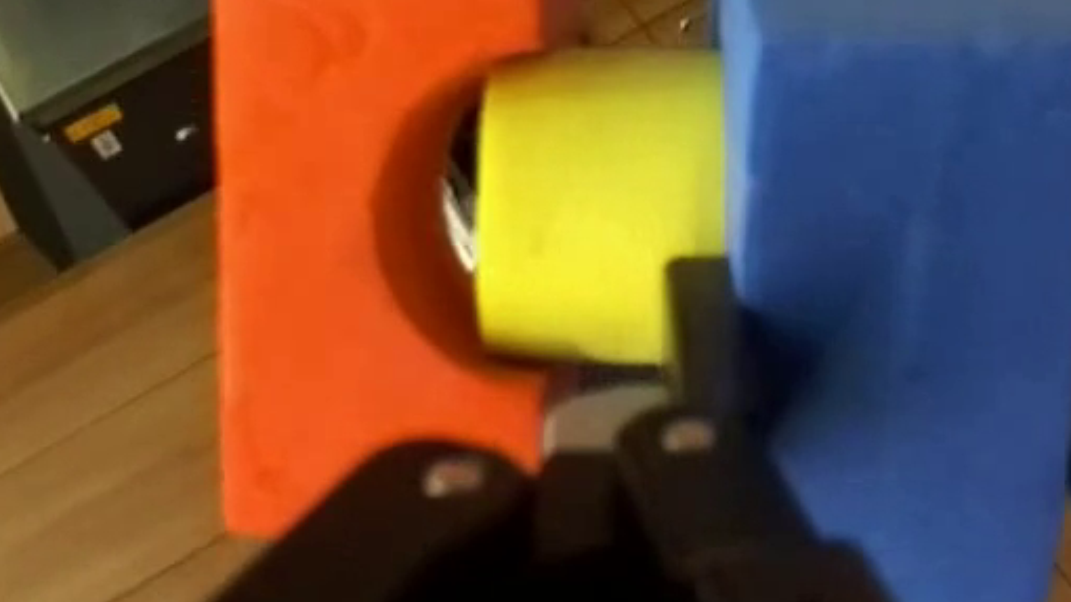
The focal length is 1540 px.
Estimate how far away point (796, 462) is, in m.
0.158
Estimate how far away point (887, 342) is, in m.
0.152
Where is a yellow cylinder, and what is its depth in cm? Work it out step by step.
Location: (603, 200)
Edges: (597, 49), (597, 361)
Size in the image = 361 − 49 = 312 px
True size ≈ 3.5 cm
Depth = focal length × true size / size in the image = 1540 × 3.5 / 312 = 17.3 cm
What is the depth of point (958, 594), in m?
0.164
